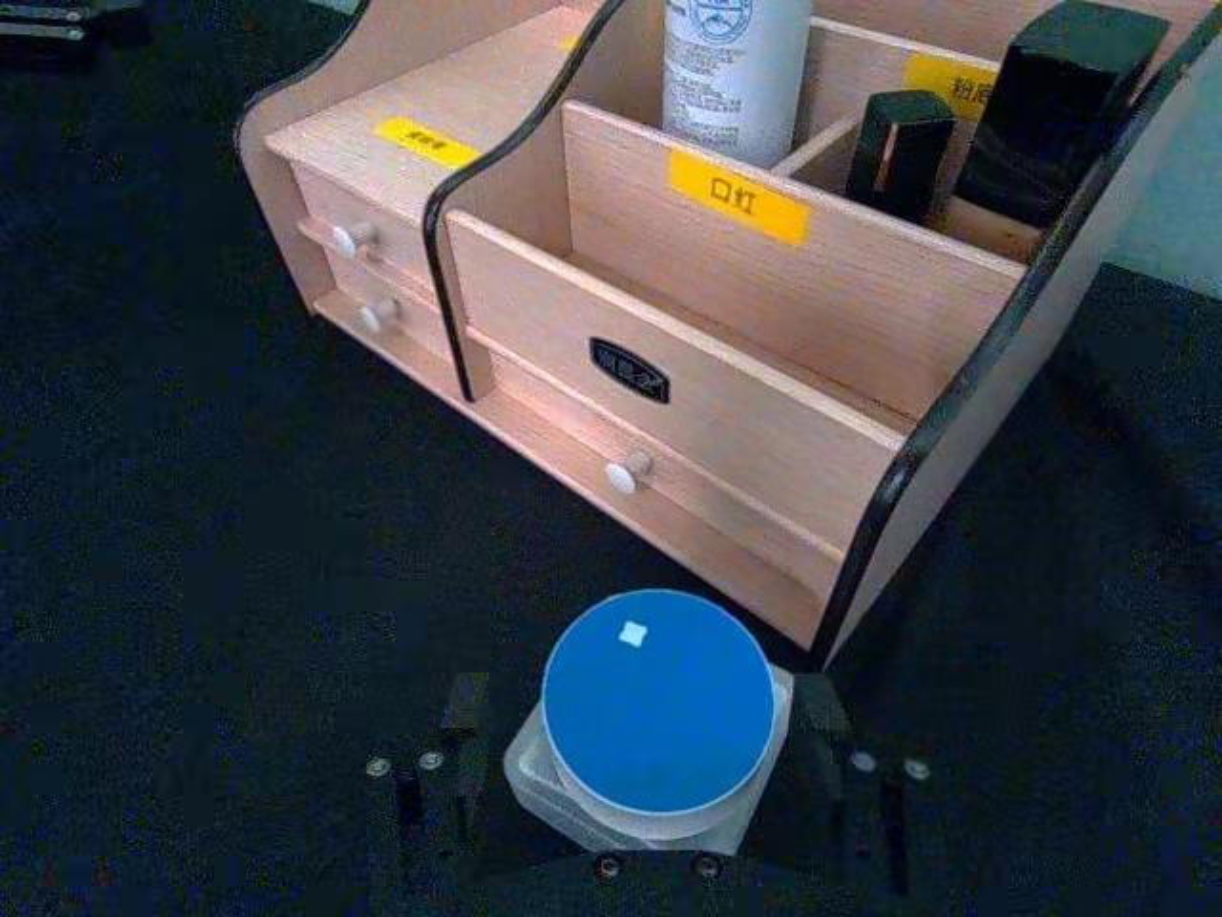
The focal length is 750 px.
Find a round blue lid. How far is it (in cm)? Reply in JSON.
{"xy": [659, 707], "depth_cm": 16.5}
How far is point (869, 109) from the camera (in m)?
0.213
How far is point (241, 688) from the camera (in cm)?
23.6
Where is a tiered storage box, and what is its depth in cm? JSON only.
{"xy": [764, 402], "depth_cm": 19.1}
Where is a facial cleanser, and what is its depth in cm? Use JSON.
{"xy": [711, 67], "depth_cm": 22.4}
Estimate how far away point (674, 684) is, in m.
0.169
